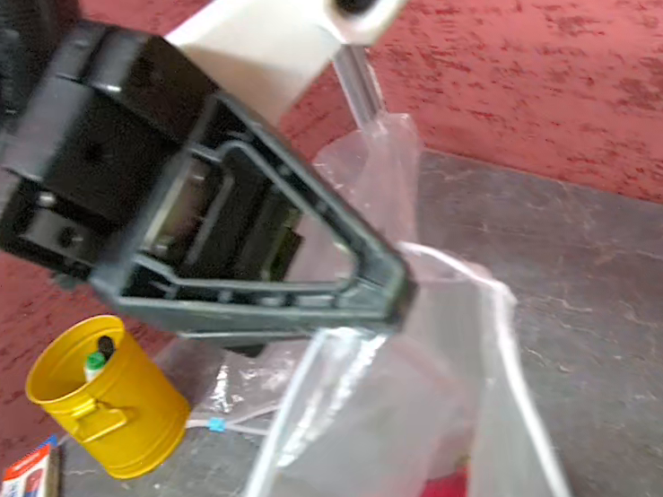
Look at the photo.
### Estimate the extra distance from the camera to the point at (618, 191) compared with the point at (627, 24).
0.131 m

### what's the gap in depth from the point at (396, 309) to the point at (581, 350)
0.337 m

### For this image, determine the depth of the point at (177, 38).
0.198 m

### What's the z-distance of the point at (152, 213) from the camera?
0.176 m

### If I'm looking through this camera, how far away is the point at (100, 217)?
0.179 m

